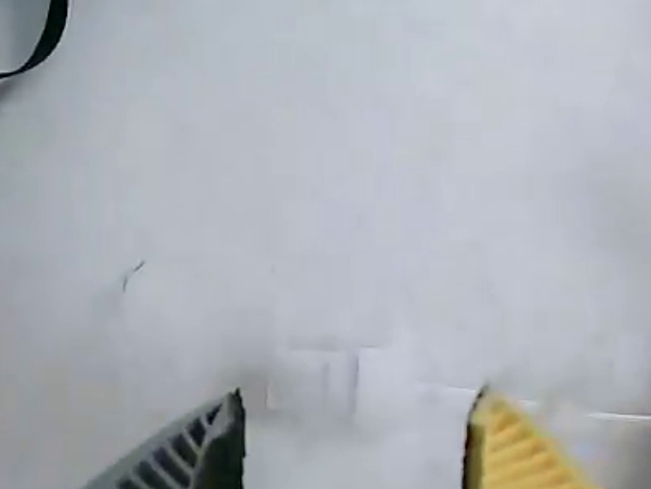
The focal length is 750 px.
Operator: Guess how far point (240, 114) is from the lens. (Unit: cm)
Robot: 26.7 cm or so.
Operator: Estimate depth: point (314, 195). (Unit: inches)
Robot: Point (314, 195) sits about 10.0 in away.
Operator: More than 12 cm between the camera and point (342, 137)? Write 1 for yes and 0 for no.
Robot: 1
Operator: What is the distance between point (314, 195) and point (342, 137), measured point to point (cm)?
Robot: About 2.7 cm.
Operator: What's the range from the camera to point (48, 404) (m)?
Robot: Depth: 0.210 m.
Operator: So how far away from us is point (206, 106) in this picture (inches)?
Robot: 10.5 in, roughly.
